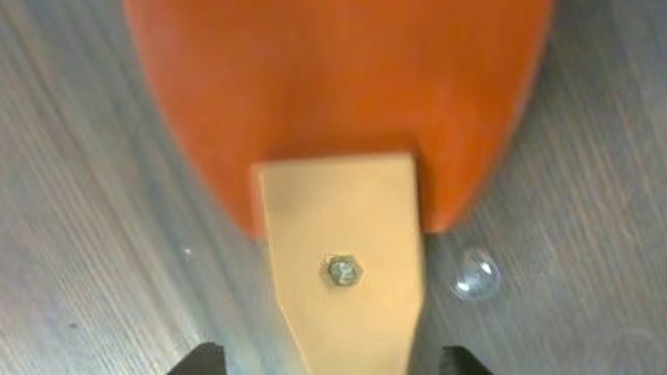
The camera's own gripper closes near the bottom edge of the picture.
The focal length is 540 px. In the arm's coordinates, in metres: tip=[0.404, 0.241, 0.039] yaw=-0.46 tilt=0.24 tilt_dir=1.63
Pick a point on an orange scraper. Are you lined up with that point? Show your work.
Orange scraper: pixel (339, 25)
Where the gripper would land: (341, 295)
Gap right in the image ≈ -0.001 m
Gap up in the image ≈ 0.061 m
Image right, in the arm's axes = (cos(yaw), sin(yaw)) = (cos(-0.46), sin(-0.46)) = (0.896, -0.444)
Image up, in the arm's axes = (-sin(yaw), cos(yaw)) = (0.444, 0.896)
Move = gap right × image right + gap up × image up = -0.001 × (0.896, -0.444) + 0.061 × (0.444, 0.896) = (0.026, 0.055) m
New position = tip + move = (0.404, 0.241) + (0.026, 0.055) = (0.430, 0.296) m
Distance to move = √(0.026² + 0.055²) = 0.061 m
Lined up (within 0.02 m)? 0.061 ≥ 0.02, so no
